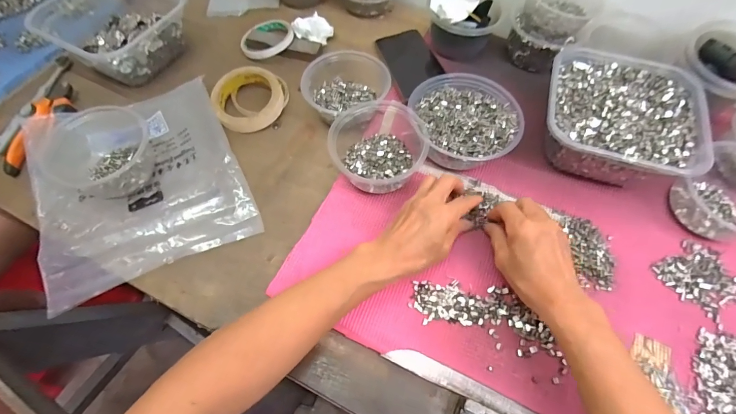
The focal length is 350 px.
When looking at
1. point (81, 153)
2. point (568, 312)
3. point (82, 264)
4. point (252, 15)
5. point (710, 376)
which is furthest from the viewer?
point (252, 15)

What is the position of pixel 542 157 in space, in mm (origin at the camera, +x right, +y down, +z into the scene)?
(230, -65, 464)

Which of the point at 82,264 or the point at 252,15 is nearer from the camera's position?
the point at 82,264

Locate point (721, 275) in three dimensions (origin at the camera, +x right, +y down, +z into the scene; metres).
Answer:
(0.390, 0.075, 0.388)

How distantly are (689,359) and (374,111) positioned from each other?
45.2 cm

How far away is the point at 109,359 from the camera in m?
0.848

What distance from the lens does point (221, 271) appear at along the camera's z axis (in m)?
0.398

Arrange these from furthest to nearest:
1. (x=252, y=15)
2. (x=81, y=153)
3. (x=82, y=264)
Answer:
(x=252, y=15) → (x=81, y=153) → (x=82, y=264)

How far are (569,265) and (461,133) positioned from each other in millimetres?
186

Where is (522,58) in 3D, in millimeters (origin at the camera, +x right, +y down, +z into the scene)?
(232, -223, 527)

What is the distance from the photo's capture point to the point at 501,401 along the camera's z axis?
0.335m

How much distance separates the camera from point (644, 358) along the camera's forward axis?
353 mm

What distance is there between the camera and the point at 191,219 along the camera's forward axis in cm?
43.0

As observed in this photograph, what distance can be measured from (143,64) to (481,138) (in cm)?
48.6

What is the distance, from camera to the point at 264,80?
20.40 inches

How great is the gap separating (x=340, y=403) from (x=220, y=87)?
1.433 feet

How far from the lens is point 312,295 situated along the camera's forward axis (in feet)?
1.029

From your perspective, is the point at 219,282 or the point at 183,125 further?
the point at 183,125

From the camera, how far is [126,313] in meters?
0.739

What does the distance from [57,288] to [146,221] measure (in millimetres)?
110

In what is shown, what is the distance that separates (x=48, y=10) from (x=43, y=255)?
37.4 cm

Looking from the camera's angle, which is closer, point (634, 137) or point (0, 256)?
point (634, 137)

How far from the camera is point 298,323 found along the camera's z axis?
30.6 cm
